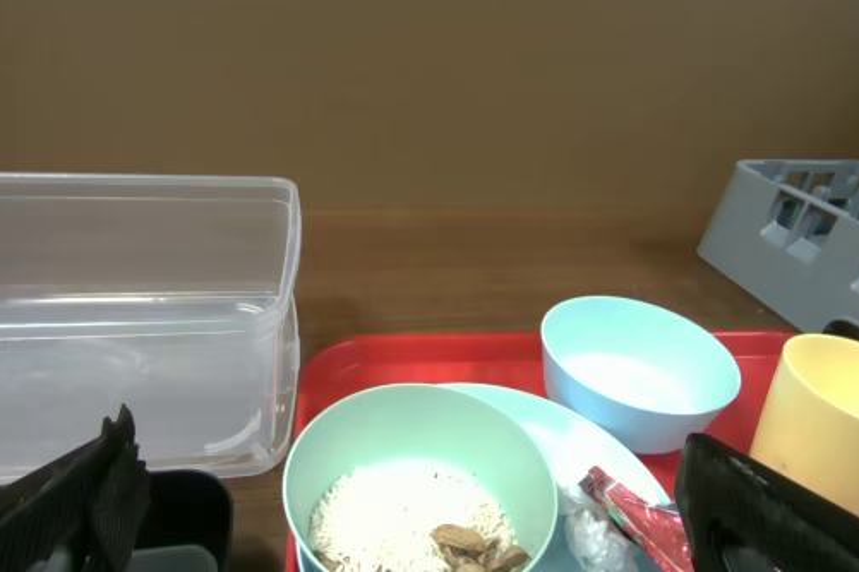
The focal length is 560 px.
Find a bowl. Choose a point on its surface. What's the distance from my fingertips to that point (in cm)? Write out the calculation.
Where the fingertips would meet: pixel (405, 462), depth ≈ 9.5 cm
Bowl: pixel (640, 369), depth ≈ 39.5 cm
Forward = object depth − fingertip depth = 39.5 − 9.5 = 30.0 cm
Right of the fingertips ≈ 16.5 cm
Down from the fingertips ≈ 4.0 cm
Distance = √(forward² + right² + down²) = √(30.0² + 16.5² + 4.0²) = 34.5 cm
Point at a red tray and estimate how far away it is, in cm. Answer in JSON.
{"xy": [381, 358], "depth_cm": 38.6}
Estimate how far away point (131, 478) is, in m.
0.092
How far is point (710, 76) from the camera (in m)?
0.620
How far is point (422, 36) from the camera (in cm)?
54.6
